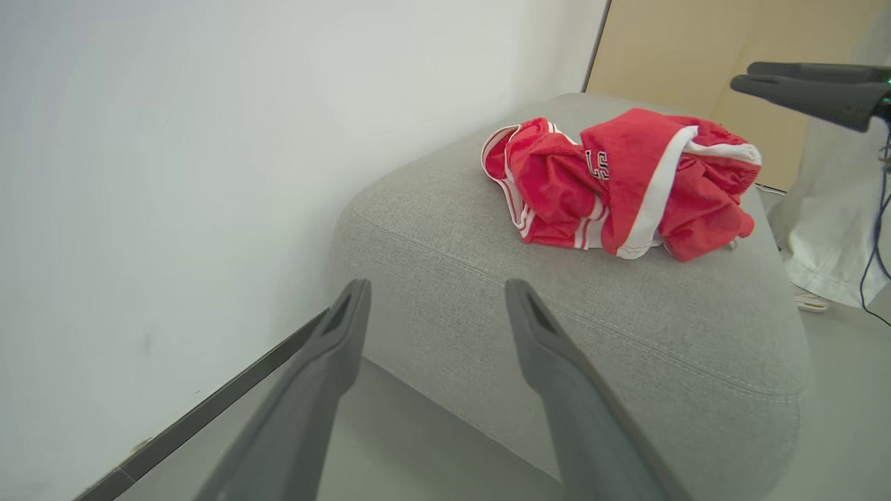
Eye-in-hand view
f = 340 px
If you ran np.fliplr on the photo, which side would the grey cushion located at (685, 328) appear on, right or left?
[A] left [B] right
A
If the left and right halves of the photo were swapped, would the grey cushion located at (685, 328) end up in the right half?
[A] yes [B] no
B
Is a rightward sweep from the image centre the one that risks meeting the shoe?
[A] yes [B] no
A
